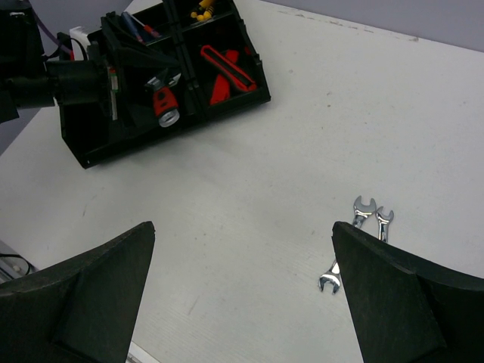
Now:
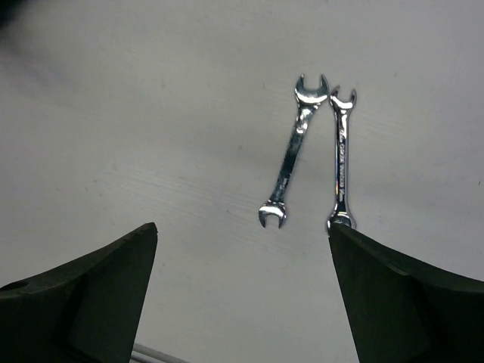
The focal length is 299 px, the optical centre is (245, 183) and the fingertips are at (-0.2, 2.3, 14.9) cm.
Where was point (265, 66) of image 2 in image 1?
[336, 187]
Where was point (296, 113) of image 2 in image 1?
[353, 217]
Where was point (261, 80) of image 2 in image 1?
[333, 194]
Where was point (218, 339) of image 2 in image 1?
out of view
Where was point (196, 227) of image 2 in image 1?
[269, 282]
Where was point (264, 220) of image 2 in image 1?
[322, 286]
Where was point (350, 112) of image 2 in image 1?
[389, 223]
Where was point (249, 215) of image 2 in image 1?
[311, 281]
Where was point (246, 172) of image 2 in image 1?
[314, 249]
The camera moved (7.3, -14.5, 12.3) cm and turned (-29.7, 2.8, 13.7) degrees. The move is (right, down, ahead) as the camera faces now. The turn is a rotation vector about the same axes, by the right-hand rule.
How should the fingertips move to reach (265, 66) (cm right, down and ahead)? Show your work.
In image 1: (336, 187)
Lens distortion: small
Corrected for the turn = (336, 187) rotated by (29.7, -2.8, -13.7) degrees = (311, -5)
Shift in y = -5 - 66 = -71 px
Pixels from centre = -5 - 183 = -188 px
Depth = (focal length * move down - pixels from centre * move ahead) / shift = (299 * (-14.5) - (-188) * 12.3) / (-71) = (-4335.5 - (-2312.4)) / (-71) = -2023.1 / (-71) = 28.5 cm
Right of the camera = (x - centre x) * depth / focal length = (265 - 245) * 28.5 / 299 = 1.9 cm
Down from the camera = (y - centre y) * depth / focal length = (66 - 183) * 28.5 / 299 = -11.2 cm
From the fingertips = (right, down, depth) - fingertips = (1.9, -11.2, 28.5) - (-0.2, 2.3, 14.9) = (2.1, -13.5, 13.6) cm
Between the fingers? no
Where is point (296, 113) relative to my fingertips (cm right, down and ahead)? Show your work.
In image 1: (353, 217)
Lens distortion: small
Corrected for the turn = (353, 217) rotated by (29.7, -2.8, -13.7) degrees = (332, 28)
Shift in y = 28 - 113 = -85 px
Pixels from centre = 28 - 183 = -155 px
Depth = (focal length * move down - pixels from centre * move ahead) / shift = (299 * (-14.5) - (-155) * 12.3) / (-85) = (-4335.5 - (-1906.5)) / (-85) = -2429 / (-85) = 28.6 cm
Right of the camera = (x - centre x) * depth / focal length = (296 - 245) * 28.6 / 299 = 4.9 cm
Down from the camera = (y - centre y) * depth / focal length = (113 - 183) * 28.6 / 299 = -6.7 cm
From the fingertips = (right, down, depth) - fingertips = (4.9, -6.7, 28.6) - (-0.2, 2.3, 14.9) = (5.1, -9.0, 13.7) cm
Between the fingers? no
